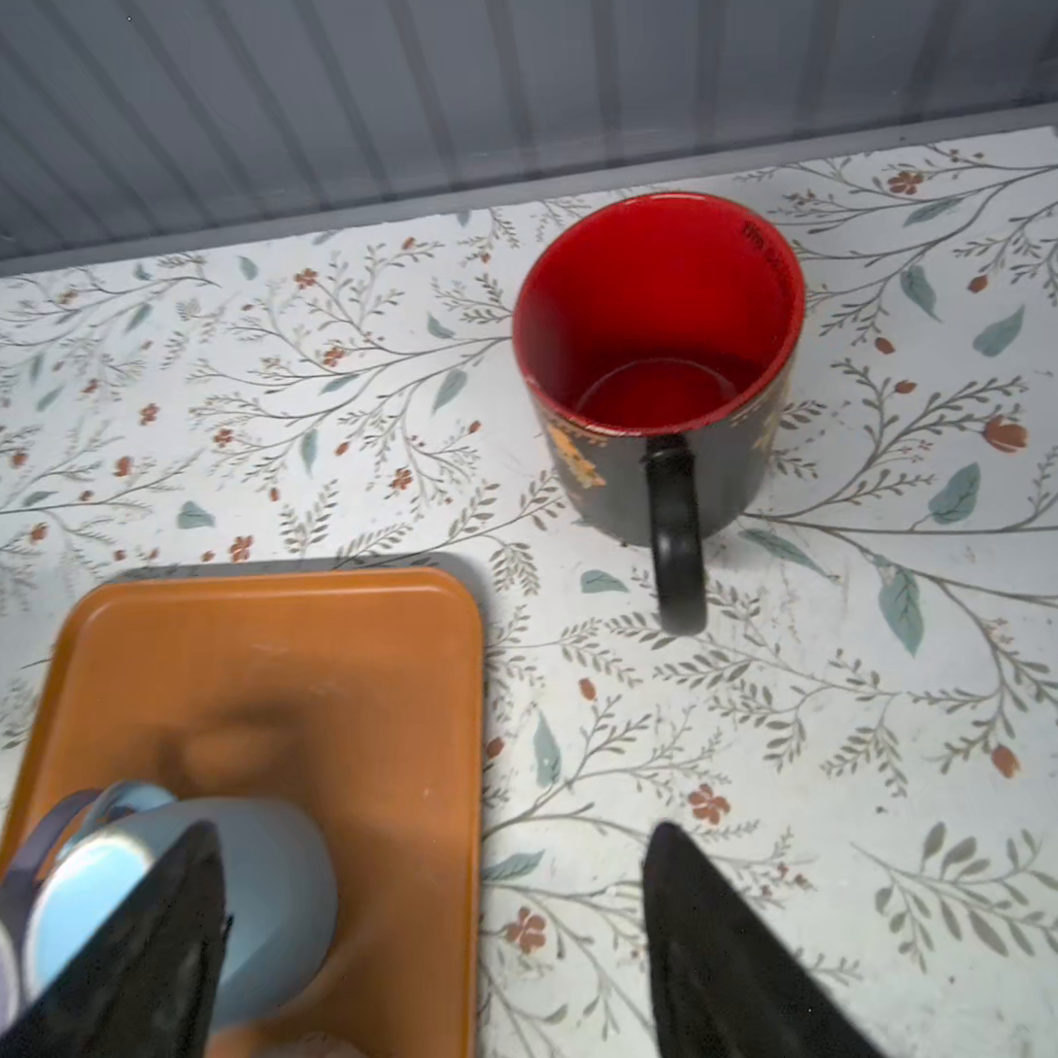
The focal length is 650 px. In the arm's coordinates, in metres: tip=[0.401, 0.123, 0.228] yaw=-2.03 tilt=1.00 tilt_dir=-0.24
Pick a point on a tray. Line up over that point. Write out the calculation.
Tray: at (281, 642)
Going straight down, the gripper lands at: (588, 861)
Gap right in the picture: about -0.154 m
Gap up in the picture: about 0.100 m
Picture right, in the arm's axes = (cos(yaw), sin(yaw)) = (cos(-2.03), sin(-2.03)) = (-0.443, -0.896)
Picture up, in the arm's axes = (-sin(yaw), cos(yaw)) = (0.896, -0.443)
Move = gap right * picture right + gap up * picture up = -0.154 * (-0.443, -0.896) + 0.100 * (0.896, -0.443) = (0.158, 0.094) m
New position = tip + move = (0.401, 0.123) + (0.158, 0.094) = (0.559, 0.217) m
Distance to move = sqrt(0.158^2 + 0.094^2) = 0.184 m
Lined up before the move (within 0.02 m)? 0.184 >= 0.02, so no
